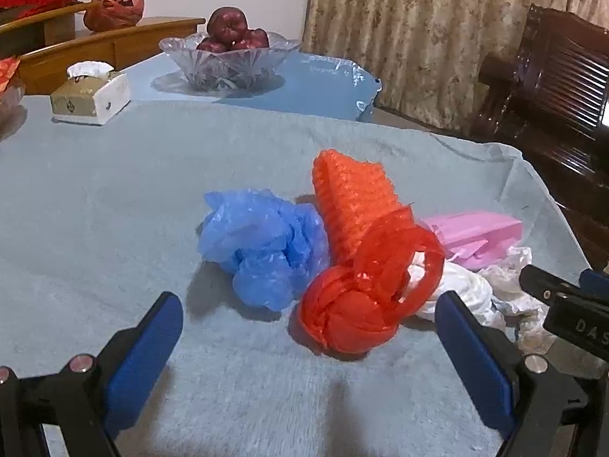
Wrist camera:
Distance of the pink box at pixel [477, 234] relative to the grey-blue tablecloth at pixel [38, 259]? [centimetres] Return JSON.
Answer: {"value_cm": 34.5}
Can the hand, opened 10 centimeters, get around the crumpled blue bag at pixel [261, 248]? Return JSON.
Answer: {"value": true}
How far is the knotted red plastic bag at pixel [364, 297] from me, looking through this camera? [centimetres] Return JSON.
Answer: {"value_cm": 15.6}
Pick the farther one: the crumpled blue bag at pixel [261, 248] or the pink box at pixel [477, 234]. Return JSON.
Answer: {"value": "pink box"}
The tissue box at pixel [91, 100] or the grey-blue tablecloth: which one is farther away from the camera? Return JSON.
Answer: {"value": "tissue box"}
